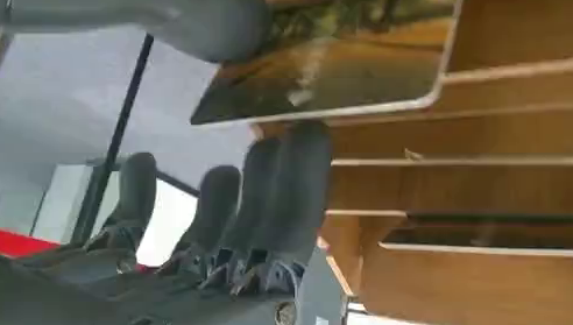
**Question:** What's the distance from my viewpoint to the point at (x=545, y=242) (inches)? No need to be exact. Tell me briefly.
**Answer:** The point at (x=545, y=242) is at a depth of 5 inches.

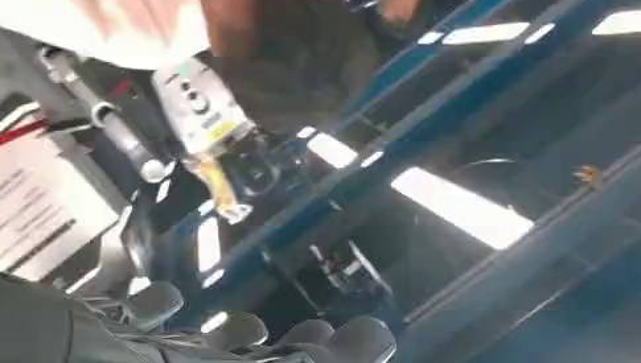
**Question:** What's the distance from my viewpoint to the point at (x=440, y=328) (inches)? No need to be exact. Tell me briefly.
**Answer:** The point at (x=440, y=328) is at a depth of 98 inches.

